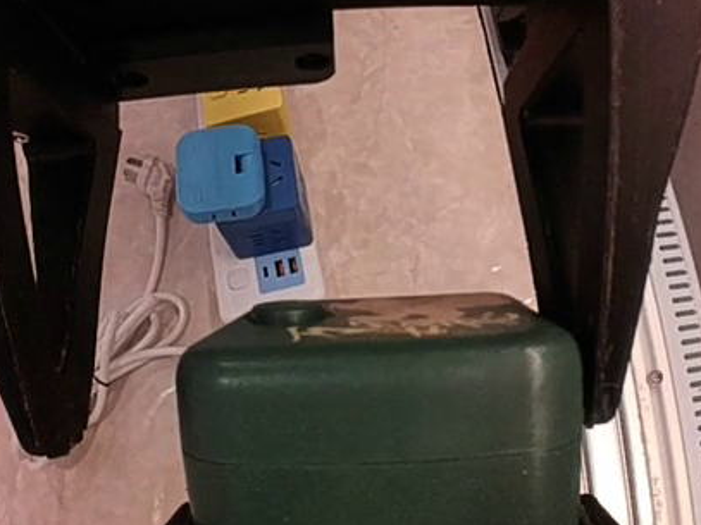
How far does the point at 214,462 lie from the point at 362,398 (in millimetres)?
22

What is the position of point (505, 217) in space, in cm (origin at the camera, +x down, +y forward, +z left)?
(-3.4, 46.0, -12.0)

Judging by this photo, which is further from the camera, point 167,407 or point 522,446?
point 167,407

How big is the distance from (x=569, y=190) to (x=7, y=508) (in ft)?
1.643

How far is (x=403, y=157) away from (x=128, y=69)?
0.396 meters

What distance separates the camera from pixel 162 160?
524 millimetres

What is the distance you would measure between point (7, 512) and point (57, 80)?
465 mm

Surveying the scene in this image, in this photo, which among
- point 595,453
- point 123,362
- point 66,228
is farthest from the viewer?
point 123,362

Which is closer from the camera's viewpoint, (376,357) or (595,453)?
(376,357)

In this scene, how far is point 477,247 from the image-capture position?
1.491 feet

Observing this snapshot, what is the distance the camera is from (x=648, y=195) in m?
0.077

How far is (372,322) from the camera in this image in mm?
86

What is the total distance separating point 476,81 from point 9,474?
1.724 ft

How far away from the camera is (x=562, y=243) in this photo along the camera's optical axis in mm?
103

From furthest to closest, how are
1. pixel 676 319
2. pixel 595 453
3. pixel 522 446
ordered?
pixel 676 319 > pixel 595 453 > pixel 522 446

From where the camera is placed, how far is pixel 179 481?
41.5cm

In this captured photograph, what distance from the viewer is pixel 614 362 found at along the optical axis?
0.083m

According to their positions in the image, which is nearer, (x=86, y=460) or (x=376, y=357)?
(x=376, y=357)

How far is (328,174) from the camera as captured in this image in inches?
19.58

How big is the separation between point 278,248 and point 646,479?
308mm

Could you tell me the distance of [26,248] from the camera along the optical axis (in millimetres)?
81

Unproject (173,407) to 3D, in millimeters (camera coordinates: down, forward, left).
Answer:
(109, 438, 134)

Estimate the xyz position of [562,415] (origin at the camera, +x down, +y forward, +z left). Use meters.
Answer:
(0.020, 0.073, -0.027)
